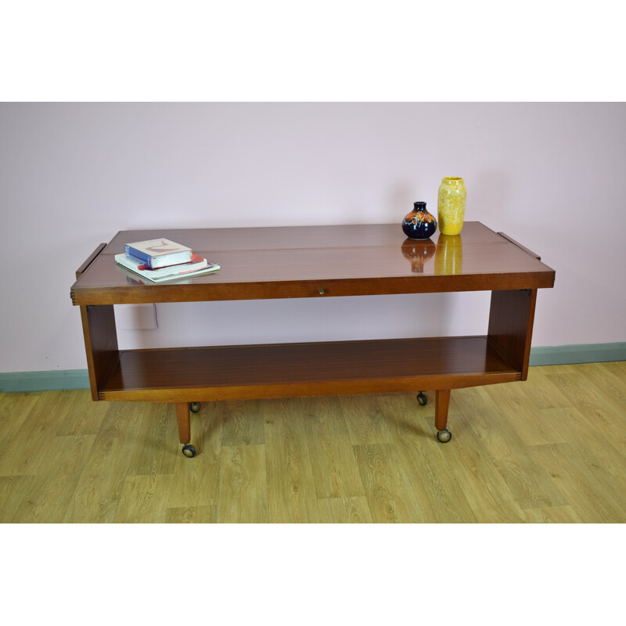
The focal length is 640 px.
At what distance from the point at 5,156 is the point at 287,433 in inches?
58.7

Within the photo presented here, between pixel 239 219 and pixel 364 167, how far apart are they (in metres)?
0.54

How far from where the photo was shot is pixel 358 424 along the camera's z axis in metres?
2.50

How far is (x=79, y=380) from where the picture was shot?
2.76 meters

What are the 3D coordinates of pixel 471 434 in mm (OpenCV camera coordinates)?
(595, 457, 2418)

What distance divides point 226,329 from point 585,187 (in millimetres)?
1632

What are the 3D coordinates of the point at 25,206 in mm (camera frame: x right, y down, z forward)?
(-1118, -412, 2502)

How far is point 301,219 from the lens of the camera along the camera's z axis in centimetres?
261

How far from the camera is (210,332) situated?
8.92ft

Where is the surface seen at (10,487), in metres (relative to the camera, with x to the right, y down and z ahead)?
(-1.00, 0.58, 2.13)

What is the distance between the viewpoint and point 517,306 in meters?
2.24

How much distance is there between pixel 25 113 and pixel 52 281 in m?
0.65

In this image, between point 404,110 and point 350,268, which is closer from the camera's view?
point 350,268

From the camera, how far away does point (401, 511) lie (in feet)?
6.59

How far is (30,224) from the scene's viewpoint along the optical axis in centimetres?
253

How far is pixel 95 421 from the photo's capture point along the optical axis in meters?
2.53

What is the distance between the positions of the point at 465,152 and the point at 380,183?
36 cm

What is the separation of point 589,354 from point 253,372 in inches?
63.8

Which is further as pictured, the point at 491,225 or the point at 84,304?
the point at 491,225

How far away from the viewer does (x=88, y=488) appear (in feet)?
6.97

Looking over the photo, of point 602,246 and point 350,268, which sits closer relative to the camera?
point 350,268
